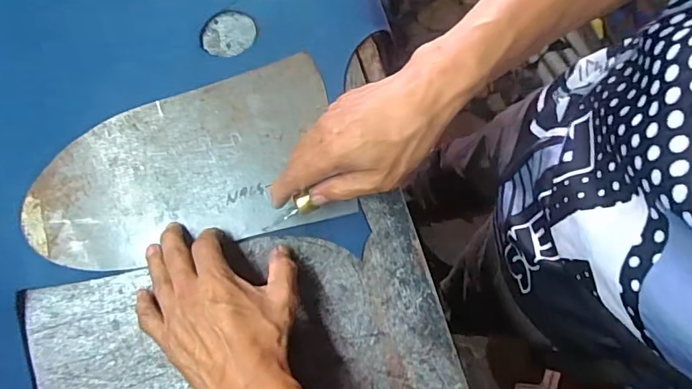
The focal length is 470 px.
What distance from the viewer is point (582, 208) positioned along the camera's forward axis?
0.342 metres

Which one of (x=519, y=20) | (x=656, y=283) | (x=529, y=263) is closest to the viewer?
(x=656, y=283)

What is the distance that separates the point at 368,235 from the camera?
0.415m

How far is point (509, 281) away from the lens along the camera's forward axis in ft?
1.867

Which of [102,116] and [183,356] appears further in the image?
[102,116]

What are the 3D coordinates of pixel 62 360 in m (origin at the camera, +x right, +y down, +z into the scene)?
(-0.231, 0.136, 0.383)

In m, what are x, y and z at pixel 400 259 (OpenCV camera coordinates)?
(0.048, 0.057, 0.411)

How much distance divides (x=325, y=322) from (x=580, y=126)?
10.55 inches

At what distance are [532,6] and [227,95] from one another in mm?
266

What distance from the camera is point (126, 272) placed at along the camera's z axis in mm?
402

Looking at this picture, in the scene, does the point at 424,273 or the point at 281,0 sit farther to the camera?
the point at 281,0

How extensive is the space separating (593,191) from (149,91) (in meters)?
0.388

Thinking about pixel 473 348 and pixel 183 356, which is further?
pixel 473 348

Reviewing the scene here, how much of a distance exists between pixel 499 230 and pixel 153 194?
1.293 ft

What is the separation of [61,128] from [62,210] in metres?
0.080

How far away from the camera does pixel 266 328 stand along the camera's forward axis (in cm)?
32.8

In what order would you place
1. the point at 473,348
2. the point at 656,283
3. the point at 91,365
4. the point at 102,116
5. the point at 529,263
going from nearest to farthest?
1. the point at 656,283
2. the point at 91,365
3. the point at 102,116
4. the point at 529,263
5. the point at 473,348

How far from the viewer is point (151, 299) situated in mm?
374

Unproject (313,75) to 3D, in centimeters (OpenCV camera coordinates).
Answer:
(-3.1, -11.2, 44.2)

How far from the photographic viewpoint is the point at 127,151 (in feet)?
1.393

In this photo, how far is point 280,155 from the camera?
426 mm

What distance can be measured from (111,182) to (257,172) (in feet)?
0.426

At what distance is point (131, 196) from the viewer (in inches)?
16.41
